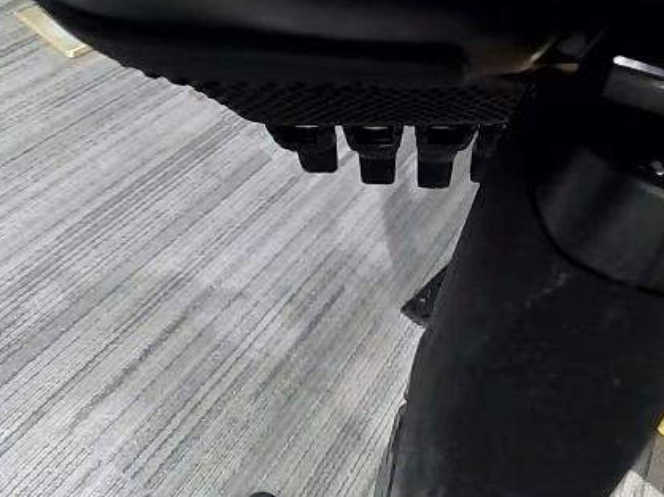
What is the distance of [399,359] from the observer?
0.67 m

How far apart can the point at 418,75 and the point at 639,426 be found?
57 mm

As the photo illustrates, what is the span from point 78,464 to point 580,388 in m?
0.60

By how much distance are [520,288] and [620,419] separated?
2.5cm

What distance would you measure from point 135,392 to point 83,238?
0.666 ft

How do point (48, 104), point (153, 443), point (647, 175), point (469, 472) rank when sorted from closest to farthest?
point (647, 175), point (469, 472), point (153, 443), point (48, 104)

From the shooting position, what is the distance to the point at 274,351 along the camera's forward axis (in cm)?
63.7

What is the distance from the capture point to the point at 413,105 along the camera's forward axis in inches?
3.03

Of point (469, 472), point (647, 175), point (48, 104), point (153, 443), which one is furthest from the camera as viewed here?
point (48, 104)

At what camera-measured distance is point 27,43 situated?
0.75 m

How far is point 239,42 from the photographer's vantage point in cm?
5.7

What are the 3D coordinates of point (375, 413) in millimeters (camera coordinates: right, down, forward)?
(58, 216, 631)

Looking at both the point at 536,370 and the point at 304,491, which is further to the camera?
the point at 304,491

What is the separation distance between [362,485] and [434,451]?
22.45 inches

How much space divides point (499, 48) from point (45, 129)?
77.0 cm

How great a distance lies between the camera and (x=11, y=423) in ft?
1.80

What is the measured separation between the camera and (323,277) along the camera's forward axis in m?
0.70

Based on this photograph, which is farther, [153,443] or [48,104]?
[48,104]

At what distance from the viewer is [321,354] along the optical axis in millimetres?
648

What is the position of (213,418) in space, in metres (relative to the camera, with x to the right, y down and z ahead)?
(-0.133, 0.196, 0.589)

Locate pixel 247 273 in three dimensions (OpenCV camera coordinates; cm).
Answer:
(-11.2, 3.6, 67.5)

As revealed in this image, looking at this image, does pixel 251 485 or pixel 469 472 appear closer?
pixel 469 472

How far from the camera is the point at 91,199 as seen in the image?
2.205 feet
